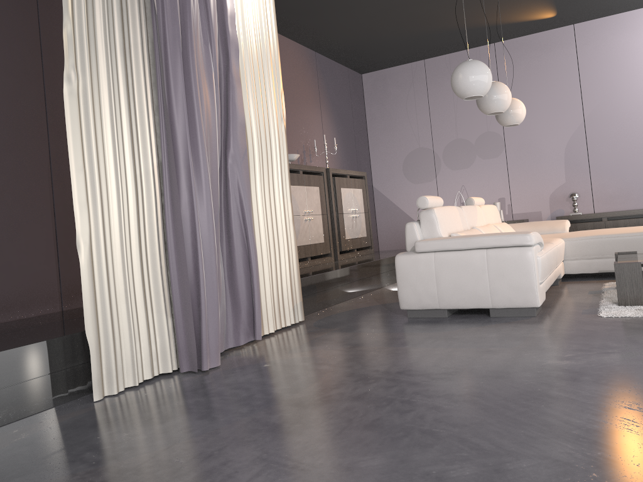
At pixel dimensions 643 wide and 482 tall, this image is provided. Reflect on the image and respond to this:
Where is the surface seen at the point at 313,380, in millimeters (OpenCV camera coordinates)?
(-35, 752, 2500)

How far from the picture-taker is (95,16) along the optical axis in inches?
107

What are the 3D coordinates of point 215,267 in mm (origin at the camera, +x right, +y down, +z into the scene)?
(-566, 286, 2974)

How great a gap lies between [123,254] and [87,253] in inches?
7.7

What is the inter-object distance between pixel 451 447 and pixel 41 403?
1.79 m

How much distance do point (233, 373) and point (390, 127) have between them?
6167 millimetres

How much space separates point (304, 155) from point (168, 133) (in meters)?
3.98

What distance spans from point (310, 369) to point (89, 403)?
1009 millimetres

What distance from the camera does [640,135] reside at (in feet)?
22.4

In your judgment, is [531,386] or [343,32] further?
[343,32]

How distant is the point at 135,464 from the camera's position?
1.73 meters

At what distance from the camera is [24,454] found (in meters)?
1.91

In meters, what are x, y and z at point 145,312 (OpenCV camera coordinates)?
(-0.88, 0.49, 2.78)

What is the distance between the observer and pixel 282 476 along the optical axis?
1.55 metres

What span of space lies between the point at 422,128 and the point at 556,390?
640cm

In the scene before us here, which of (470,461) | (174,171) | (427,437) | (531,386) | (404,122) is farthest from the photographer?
(404,122)

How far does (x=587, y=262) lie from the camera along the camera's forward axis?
4967 mm

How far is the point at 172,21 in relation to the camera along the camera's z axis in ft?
9.70

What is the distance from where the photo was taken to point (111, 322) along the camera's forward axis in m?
2.58

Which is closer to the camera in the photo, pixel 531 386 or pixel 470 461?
pixel 470 461

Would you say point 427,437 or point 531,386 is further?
point 531,386

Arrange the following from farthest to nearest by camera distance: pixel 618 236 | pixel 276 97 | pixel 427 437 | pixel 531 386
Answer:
pixel 618 236
pixel 276 97
pixel 531 386
pixel 427 437

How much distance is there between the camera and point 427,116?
8101 millimetres
